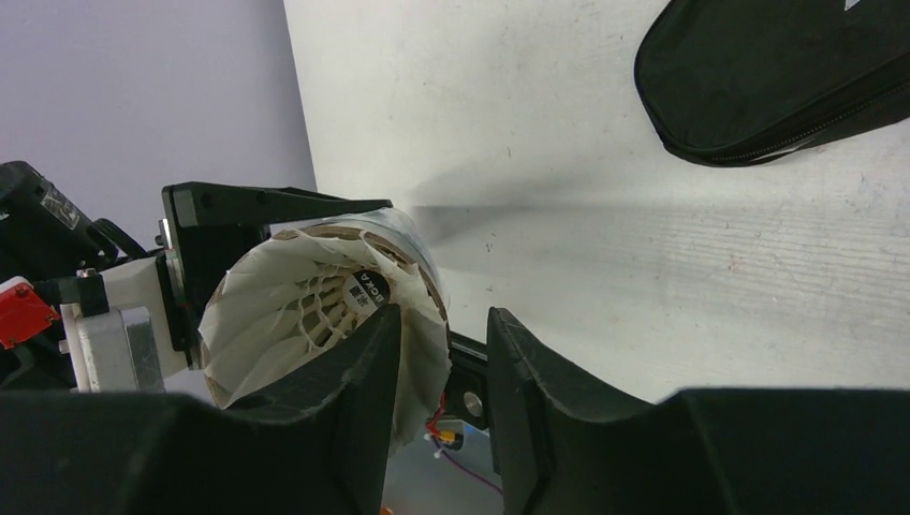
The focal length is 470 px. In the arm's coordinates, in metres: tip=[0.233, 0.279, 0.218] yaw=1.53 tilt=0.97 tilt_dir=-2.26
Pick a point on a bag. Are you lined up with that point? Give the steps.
Bag: pixel (772, 77)
Spot straight below the gripper: (715, 207)
Error right in the picture ≈ 0.020 m
Error up in the picture ≈ 0.074 m
Picture right, in the arm's axes = (cos(yaw), sin(yaw)) = (cos(1.53), sin(1.53)) = (0.041, 0.999)
Picture up, in the arm's axes = (-sin(yaw), cos(yaw)) = (-0.999, 0.041)
Move = error right × picture right + error up × picture up = 0.020 × (0.041, 0.999) + 0.074 × (-0.999, 0.041) = (-0.073, 0.023) m
Goal = tip + move = (0.233, 0.279) + (-0.073, 0.023) = (0.160, 0.302) m
Distance to move = √((-0.073)² + 0.023²) = 0.077 m
Lined up (within 0.02 m)? 0.077 ≥ 0.02, so no
